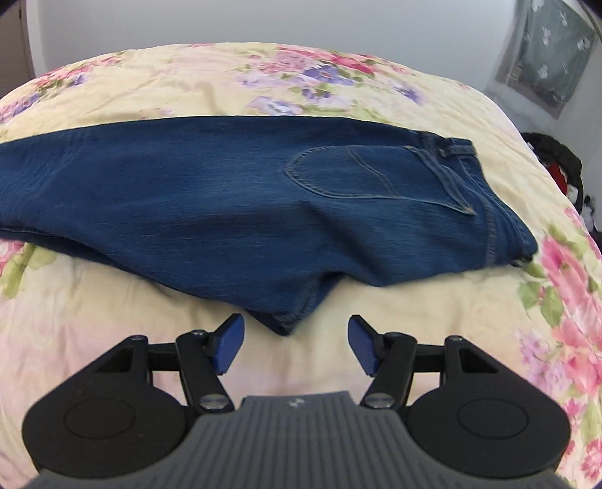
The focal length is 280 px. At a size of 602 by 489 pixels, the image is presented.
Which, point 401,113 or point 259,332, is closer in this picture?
point 259,332

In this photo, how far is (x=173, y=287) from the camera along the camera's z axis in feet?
0.638

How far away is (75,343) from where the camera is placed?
0.533ft

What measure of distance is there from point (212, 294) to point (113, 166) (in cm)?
22.8

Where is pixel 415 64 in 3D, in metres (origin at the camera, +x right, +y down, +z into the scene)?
(0.795, -1.269, 1.464)

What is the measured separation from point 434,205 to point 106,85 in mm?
678

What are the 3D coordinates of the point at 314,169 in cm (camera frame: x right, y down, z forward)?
(1.9, -9.0, 29.6)

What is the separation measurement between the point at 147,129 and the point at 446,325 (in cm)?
41.4

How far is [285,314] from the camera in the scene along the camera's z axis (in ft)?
0.606

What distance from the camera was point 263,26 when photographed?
137.5 centimetres

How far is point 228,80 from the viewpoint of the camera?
448 mm

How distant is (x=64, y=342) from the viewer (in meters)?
0.160

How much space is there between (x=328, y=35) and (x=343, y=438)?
196.4 cm

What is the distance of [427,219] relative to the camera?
239 mm

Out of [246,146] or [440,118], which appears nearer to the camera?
[246,146]

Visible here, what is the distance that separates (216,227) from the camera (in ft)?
0.739

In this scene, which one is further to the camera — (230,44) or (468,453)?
(230,44)
